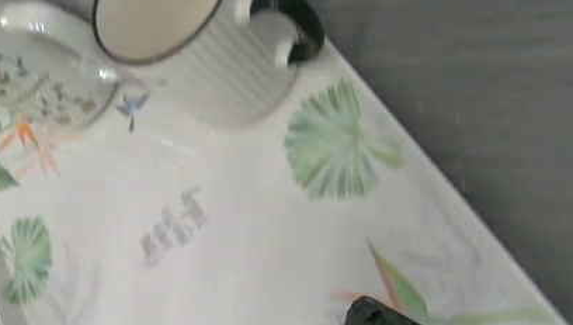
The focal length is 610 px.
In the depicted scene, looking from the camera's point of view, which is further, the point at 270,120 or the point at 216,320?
the point at 270,120

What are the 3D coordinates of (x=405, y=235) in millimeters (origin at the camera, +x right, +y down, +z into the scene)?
(59, 38, 325)

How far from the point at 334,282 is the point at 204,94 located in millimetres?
125

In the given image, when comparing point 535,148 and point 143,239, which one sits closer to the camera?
point 535,148

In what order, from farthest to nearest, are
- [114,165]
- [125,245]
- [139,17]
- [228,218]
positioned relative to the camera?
1. [114,165]
2. [125,245]
3. [228,218]
4. [139,17]

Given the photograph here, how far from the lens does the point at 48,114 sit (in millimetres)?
421

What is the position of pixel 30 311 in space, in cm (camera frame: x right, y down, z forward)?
(-19.4, 11.2, 42.8)

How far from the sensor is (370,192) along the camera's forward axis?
1.116 ft

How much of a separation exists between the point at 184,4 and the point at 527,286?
0.226m

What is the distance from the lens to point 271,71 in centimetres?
35.0

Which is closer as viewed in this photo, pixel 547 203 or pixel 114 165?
pixel 547 203

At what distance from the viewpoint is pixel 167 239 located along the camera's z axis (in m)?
0.389

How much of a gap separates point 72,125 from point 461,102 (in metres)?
0.268

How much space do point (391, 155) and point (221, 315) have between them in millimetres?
133

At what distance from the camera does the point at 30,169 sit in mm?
473

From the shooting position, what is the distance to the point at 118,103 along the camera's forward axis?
0.444 meters

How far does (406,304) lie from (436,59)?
133 millimetres

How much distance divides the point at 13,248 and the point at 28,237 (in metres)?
0.020

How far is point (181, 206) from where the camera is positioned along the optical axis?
0.391m

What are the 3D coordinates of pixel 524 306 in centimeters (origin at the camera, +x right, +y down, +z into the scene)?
(10.6, 6.5, 29.0)

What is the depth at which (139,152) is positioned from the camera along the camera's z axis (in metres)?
0.421

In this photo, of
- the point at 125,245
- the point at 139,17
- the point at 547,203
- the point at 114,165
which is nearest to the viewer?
the point at 547,203

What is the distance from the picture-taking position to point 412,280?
0.317m
